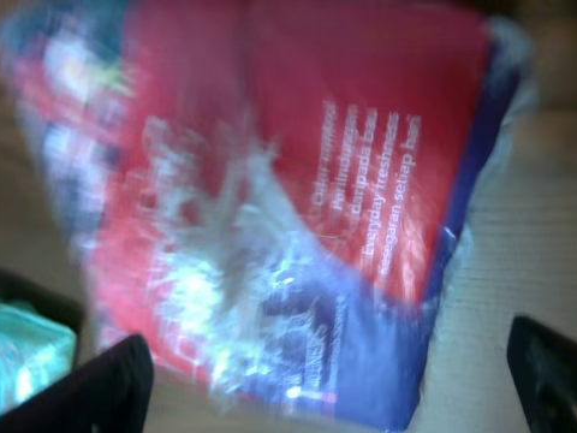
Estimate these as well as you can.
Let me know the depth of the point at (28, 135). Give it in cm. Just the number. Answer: 19.0
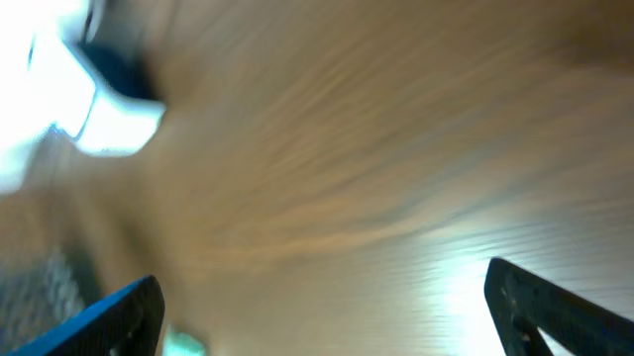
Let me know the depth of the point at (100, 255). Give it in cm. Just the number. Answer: 60.3
